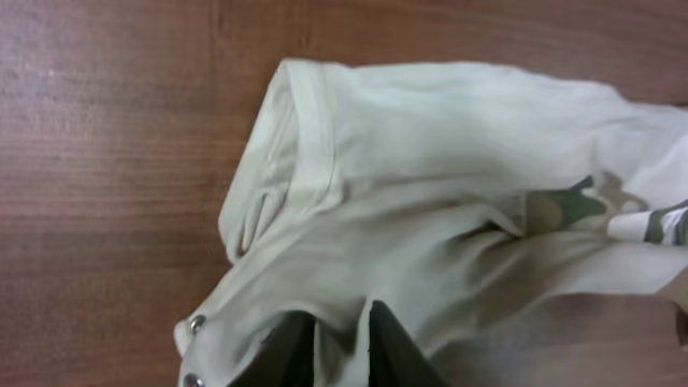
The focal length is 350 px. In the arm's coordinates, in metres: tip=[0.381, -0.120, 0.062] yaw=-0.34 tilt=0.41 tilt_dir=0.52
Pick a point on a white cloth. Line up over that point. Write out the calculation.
White cloth: pixel (400, 154)
Going straight down, the gripper lands at: (301, 245)
Error right in the picture ≈ 0.050 m
Error up in the picture ≈ 0.042 m
Picture right, in the arm's axes = (cos(yaw), sin(yaw)) = (cos(-0.34), sin(-0.34)) = (0.943, -0.333)
Picture up, in the arm's axes = (-sin(yaw), cos(yaw)) = (0.333, 0.943)
Move = error right × picture right + error up × picture up = 0.050 × (0.943, -0.333) + 0.042 × (0.333, 0.943) = (0.061, 0.023) m
Target = tip + move = (0.381, -0.120) + (0.061, 0.023) = (0.442, -0.097) m
Length of the move = √(0.061² + 0.023²) = 0.065 m
Already lined up (within 0.02 m)? 0.065 ≥ 0.02, so no
